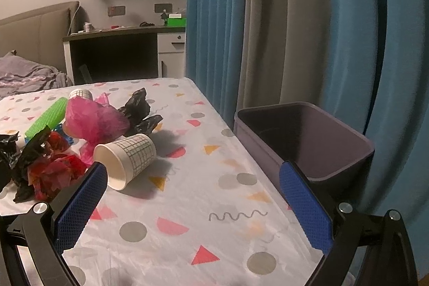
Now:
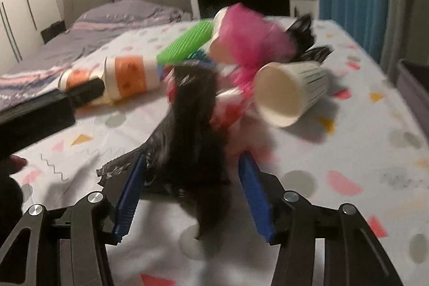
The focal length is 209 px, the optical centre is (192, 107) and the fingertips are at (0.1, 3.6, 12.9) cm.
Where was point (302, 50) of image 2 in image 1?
[135, 122]
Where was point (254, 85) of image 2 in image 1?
[93, 159]
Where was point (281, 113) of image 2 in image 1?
[116, 179]
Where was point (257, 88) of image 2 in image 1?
[96, 161]
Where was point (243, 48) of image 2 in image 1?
[82, 130]
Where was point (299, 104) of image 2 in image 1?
[124, 173]
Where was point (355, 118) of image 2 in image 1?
[187, 172]
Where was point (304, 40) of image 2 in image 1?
[137, 113]
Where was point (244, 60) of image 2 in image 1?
[86, 138]
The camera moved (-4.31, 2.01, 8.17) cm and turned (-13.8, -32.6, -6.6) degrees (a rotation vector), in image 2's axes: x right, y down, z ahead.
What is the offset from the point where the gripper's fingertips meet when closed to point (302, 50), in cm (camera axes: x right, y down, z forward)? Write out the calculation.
In image 1: (135, 122)
Lens distortion: too large to triangulate
Depth by eye: about 24.3 cm
Right of the camera: about 14.7 cm
Down from the camera: about -7.6 cm
From the fingertips = (right, down, depth) - fingertips = (14.7, -7.6, 24.3) - (0.1, 3.6, 12.9) = (14.6, -11.2, 11.4) cm
If I closed now, would that point be between the fingertips? no
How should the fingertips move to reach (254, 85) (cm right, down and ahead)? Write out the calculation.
In image 1: (93, 159)
Lens distortion: too large to triangulate
Depth by eye: about 21.7 cm
Right of the camera: about 6.7 cm
Down from the camera: about -2.4 cm
From the fingertips = (right, down, depth) - fingertips = (6.7, -2.4, 21.7) - (0.1, 3.6, 12.9) = (6.6, -6.0, 8.8) cm
If I closed now, would that point be between the fingertips? no
